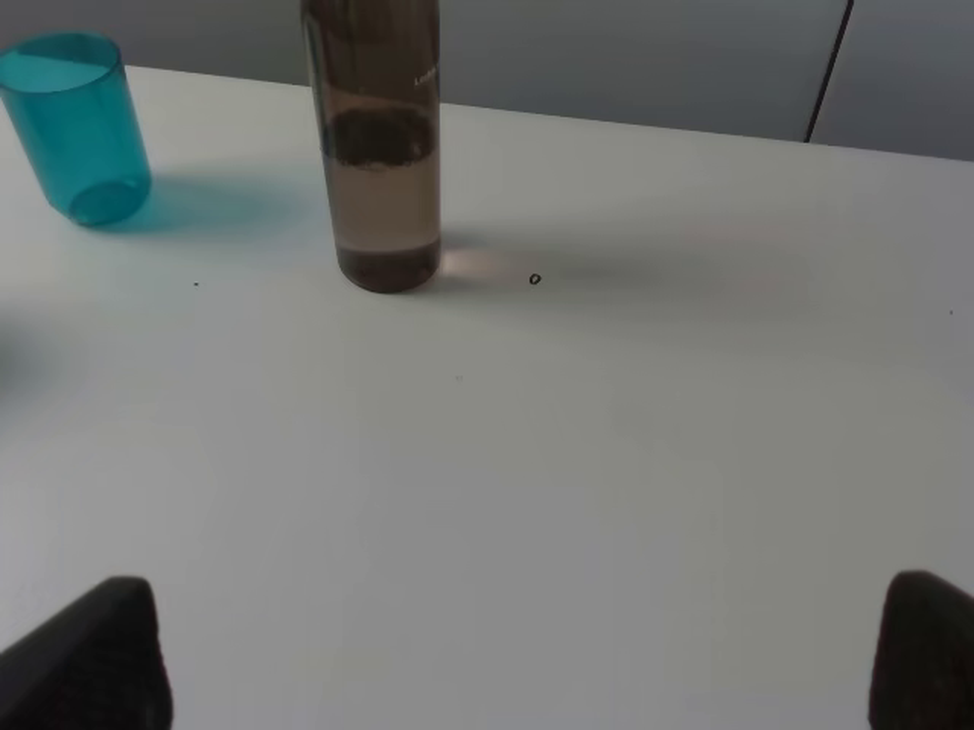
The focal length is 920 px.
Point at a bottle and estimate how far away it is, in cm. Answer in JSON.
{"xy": [373, 49], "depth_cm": 41.4}
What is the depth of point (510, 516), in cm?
43.5
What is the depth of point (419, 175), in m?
0.481
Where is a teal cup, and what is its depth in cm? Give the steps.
Position in the image: (66, 95)
Opposite edges: (50, 36), (98, 224)
Size in the image = √((98 − 50)² + (224 − 36)²) = 194 px
Physical size ≈ 10.9 cm
Distance = focal length × physical size ÷ size in the image = 920 × 10.9 ÷ 194 = 51.7 cm
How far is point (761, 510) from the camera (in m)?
0.444
